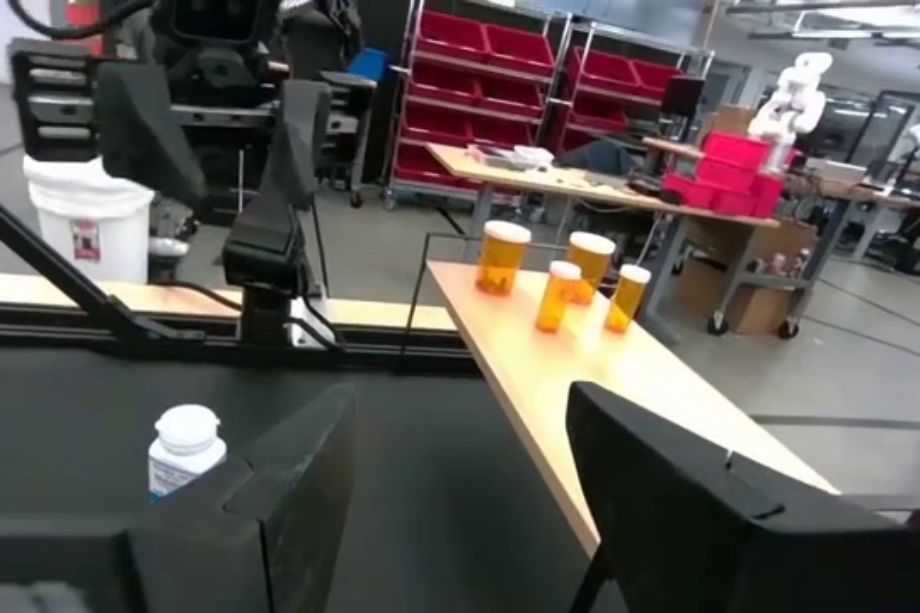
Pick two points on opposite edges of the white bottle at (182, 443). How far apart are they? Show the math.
Physical size: about 5.8 cm
Opposite edges: (148, 464), (218, 422)
Size in pixels = sqrt((218 - 148)^2 + (464 - 422)^2) = 82 px
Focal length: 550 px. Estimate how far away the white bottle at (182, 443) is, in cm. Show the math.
Distance = focal length * physical size / size in pixels = 550 * 5.8 / 82 = 38.9 cm
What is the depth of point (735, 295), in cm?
334.8
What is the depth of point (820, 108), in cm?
278.7
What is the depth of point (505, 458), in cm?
56.1
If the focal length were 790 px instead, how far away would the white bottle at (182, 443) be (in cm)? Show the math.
Distance = focal length * physical size / size in pixels = 790 * 5.8 / 82 = 55.9 cm
